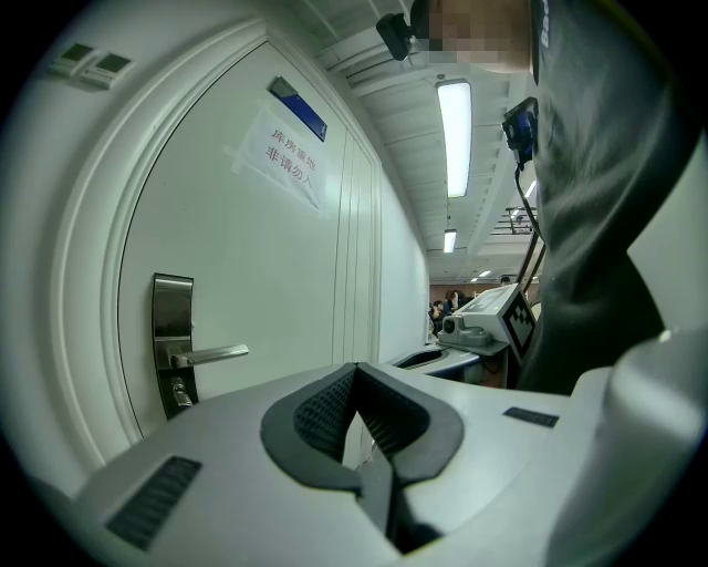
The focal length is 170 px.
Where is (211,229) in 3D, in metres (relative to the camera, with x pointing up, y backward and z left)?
(0.103, -0.261, 0.280)

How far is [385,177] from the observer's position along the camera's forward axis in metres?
1.316

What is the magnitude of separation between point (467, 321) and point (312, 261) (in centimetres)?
45.7

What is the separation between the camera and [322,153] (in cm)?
55.3

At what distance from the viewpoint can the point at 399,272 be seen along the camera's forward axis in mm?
1584

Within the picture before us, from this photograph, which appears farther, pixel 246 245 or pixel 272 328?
pixel 272 328

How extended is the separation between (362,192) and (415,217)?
2219 millimetres

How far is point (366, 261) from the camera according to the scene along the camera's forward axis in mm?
876

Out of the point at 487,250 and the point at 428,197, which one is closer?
the point at 428,197

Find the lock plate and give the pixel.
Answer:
(173, 343)

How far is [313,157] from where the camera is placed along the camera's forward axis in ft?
1.672

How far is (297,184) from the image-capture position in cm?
45.4

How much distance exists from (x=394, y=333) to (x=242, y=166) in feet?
4.692

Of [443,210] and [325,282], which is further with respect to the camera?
[443,210]

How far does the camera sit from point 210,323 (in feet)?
0.846

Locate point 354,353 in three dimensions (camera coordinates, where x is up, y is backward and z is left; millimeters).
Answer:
(-334, -744, 1)

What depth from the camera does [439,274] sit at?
16.411 feet

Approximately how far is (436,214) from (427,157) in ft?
4.279
